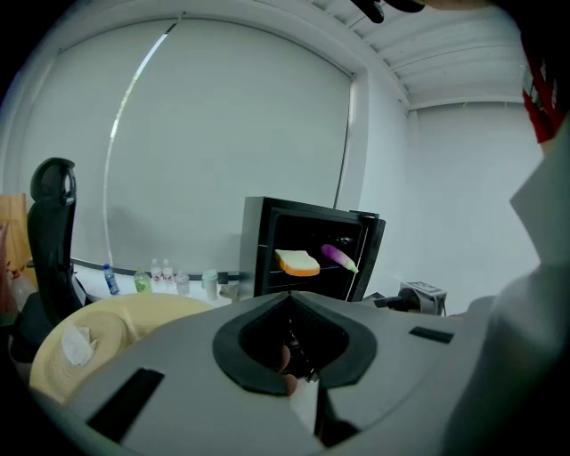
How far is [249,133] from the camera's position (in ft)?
2.46

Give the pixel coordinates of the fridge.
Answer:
[307,250]

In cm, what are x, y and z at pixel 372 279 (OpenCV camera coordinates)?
(97.9, 60.1, 132.7)

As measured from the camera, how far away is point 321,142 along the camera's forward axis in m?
0.98

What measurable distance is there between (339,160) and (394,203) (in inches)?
30.45

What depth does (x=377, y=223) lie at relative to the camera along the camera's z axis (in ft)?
1.30

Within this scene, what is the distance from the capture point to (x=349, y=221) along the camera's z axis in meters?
0.40

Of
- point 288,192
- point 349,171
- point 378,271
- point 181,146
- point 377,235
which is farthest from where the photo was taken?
point 378,271

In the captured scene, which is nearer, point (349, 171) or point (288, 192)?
point (288, 192)

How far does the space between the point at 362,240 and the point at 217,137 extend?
93.6 cm

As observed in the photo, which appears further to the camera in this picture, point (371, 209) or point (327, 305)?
point (371, 209)

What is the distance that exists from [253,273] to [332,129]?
1.28 meters

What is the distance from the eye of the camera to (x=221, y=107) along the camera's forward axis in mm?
628

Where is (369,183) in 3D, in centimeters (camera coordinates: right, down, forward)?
(68.0, -36.1, 98.5)

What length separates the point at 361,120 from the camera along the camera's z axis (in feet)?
3.08

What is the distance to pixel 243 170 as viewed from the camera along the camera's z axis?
797 mm

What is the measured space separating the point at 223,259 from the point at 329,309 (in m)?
0.94

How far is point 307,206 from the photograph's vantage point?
327mm
